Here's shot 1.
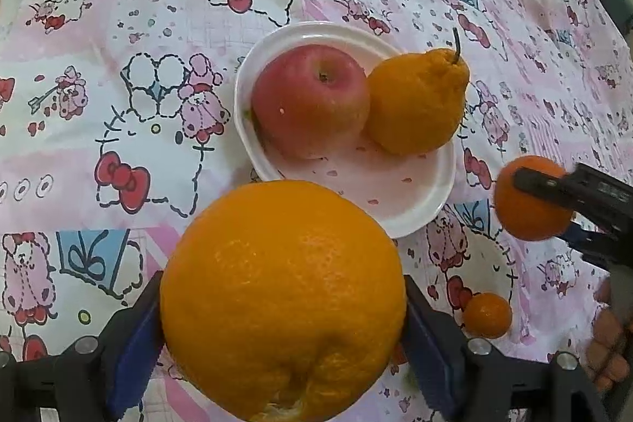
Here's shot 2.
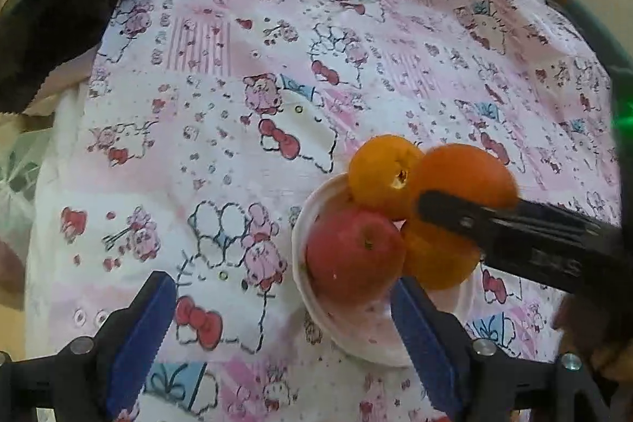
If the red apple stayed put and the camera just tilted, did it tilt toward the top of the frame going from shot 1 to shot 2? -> yes
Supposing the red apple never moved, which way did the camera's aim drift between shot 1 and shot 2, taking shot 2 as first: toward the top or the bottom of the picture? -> the bottom
